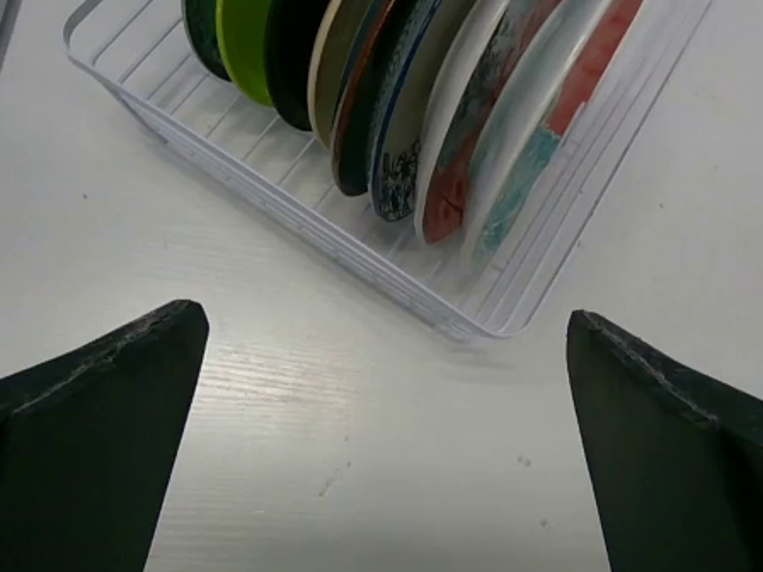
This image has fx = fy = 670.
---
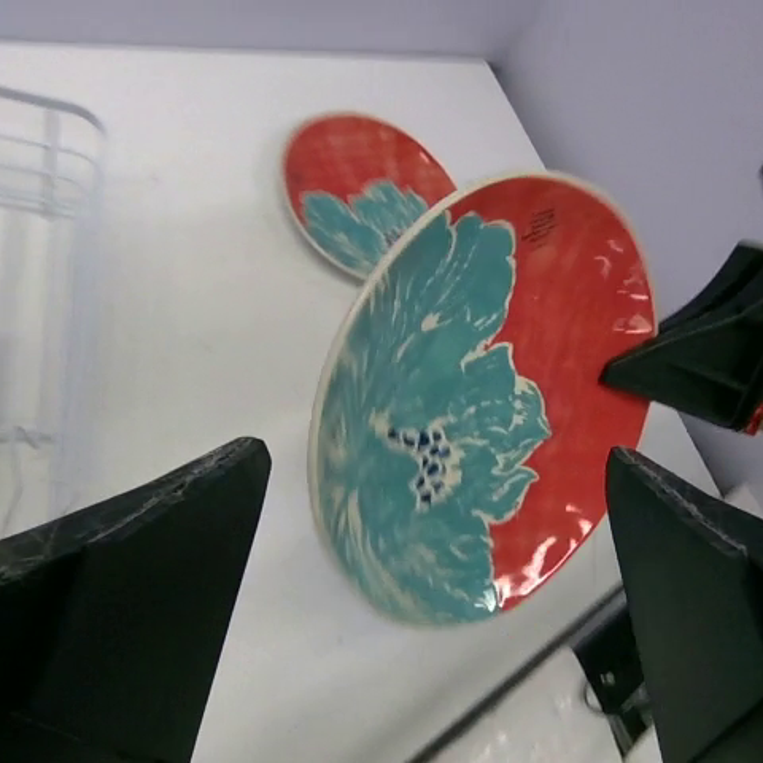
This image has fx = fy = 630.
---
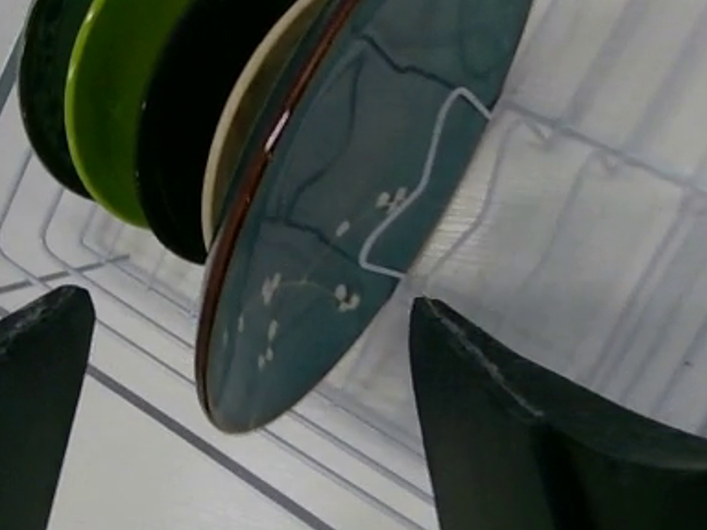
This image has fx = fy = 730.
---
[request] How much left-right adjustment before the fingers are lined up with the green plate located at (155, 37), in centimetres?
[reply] 4.1 left
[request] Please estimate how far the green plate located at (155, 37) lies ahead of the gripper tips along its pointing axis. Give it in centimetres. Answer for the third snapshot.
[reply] 15.0
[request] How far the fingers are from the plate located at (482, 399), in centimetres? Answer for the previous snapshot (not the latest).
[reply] 14.5
